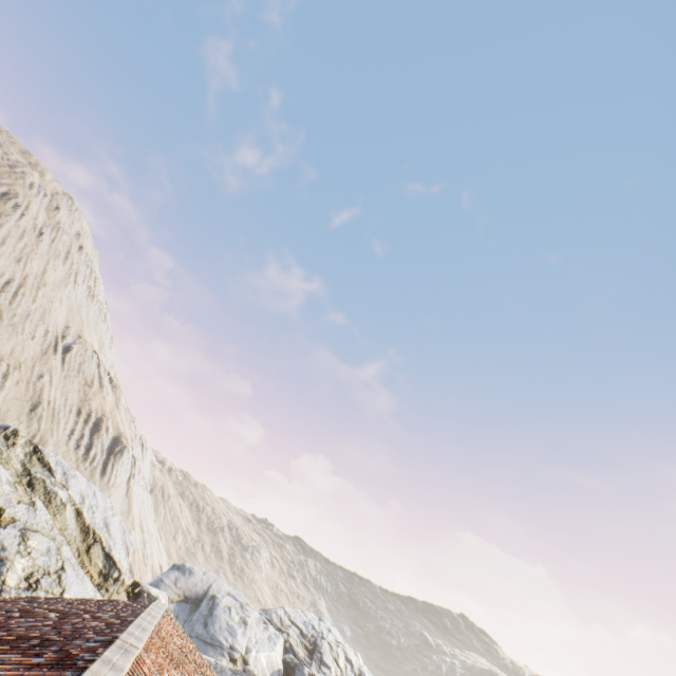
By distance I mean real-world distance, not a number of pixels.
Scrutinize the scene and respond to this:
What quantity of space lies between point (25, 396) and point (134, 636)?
38.9 meters

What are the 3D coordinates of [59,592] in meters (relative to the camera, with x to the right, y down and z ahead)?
(-10.13, 9.25, 12.30)

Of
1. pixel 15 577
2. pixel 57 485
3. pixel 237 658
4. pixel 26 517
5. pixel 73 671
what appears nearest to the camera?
pixel 73 671

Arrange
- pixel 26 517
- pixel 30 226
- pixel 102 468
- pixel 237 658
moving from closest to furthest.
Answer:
pixel 26 517 → pixel 237 658 → pixel 102 468 → pixel 30 226

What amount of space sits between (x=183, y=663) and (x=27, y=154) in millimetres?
84621

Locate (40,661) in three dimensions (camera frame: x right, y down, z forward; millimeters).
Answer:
(-4062, 4422, 4617)

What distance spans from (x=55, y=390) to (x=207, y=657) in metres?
35.5

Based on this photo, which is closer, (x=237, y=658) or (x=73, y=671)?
(x=73, y=671)

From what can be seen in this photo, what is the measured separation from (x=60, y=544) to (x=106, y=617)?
8312mm

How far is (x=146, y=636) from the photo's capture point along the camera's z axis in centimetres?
696

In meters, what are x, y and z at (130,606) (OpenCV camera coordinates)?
(-6.42, 8.32, 10.46)

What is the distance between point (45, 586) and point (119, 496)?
3179 centimetres

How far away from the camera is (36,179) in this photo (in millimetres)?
56375

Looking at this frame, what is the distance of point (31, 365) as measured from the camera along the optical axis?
122ft

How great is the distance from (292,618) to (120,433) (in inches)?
1269

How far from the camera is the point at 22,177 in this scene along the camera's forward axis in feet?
171

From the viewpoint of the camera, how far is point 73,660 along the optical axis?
15.8 feet

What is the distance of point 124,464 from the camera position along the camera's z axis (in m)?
41.4

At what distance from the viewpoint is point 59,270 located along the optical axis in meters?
53.0

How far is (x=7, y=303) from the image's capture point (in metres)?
38.1

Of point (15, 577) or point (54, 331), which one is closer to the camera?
point (15, 577)

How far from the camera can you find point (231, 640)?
62.5 ft

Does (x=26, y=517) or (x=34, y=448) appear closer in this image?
(x=26, y=517)
